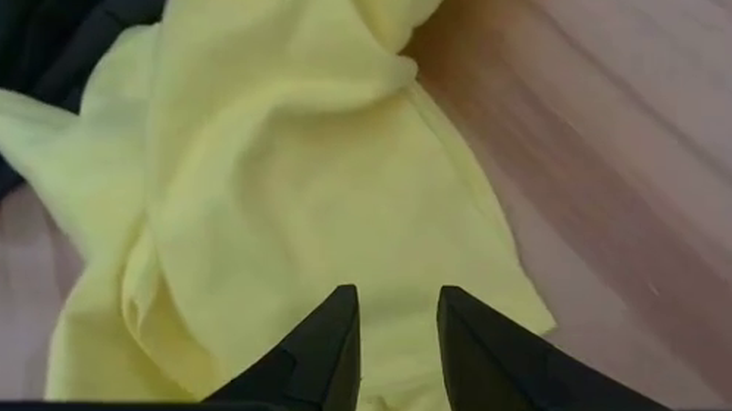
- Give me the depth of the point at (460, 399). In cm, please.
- It's about 8.8 centimeters away.
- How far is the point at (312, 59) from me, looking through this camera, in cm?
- Around 19.0 centimeters.
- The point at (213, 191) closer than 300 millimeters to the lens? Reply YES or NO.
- YES
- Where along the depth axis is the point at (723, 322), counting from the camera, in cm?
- That's 14.3 centimeters.
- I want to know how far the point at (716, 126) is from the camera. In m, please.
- The depth is 0.160 meters.
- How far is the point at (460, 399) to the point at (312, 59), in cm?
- That's roughly 14.4 centimeters.
